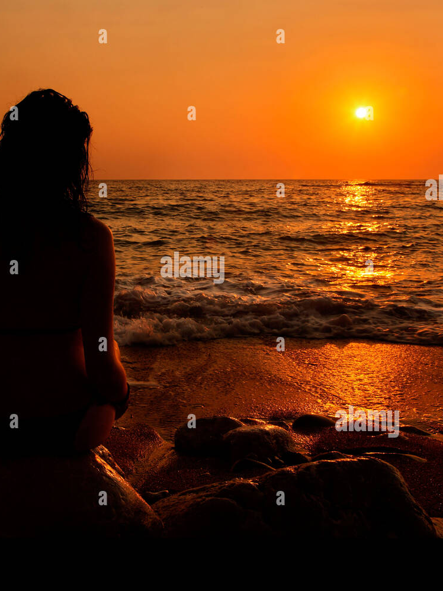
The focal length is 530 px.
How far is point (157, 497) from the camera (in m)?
3.258
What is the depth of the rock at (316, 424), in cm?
450.0
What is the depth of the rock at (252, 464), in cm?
364.5
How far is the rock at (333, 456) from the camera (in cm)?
366.4
